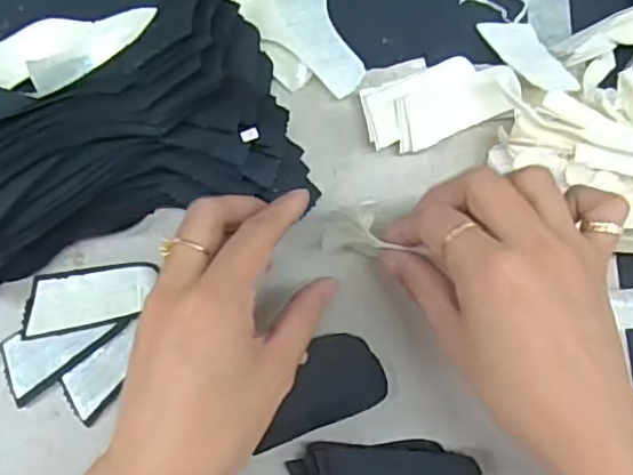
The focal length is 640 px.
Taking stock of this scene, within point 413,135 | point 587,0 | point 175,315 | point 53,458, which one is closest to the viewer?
point 175,315

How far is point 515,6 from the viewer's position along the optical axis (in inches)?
14.92

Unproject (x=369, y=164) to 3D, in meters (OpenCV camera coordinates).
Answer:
(0.028, -0.039, 0.356)

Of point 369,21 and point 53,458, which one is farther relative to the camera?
point 369,21

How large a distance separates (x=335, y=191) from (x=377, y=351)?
0.088 m

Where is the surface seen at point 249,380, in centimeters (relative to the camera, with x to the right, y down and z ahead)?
(-2.6, 5.6, 24.8)

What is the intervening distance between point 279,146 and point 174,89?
0.182ft

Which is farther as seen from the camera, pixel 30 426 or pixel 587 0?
pixel 587 0

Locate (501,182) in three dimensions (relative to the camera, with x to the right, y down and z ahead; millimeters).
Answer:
(79, -24, 286)

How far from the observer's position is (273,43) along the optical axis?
35.0cm

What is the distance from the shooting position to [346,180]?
0.353m

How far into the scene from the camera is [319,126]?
358 mm

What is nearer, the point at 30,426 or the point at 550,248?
the point at 550,248

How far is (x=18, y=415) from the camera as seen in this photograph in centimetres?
31.2

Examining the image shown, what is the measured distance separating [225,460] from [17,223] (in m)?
0.153

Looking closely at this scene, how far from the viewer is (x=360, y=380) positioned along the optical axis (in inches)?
12.73

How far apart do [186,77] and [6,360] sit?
169mm

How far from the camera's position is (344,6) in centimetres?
36.9

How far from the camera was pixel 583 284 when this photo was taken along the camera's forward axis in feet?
0.871

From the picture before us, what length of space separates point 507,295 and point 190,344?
4.89 inches

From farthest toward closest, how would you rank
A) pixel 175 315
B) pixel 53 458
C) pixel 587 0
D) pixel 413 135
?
pixel 587 0 > pixel 413 135 > pixel 53 458 > pixel 175 315

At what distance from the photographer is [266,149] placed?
0.988 ft

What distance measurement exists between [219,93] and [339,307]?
0.413 feet
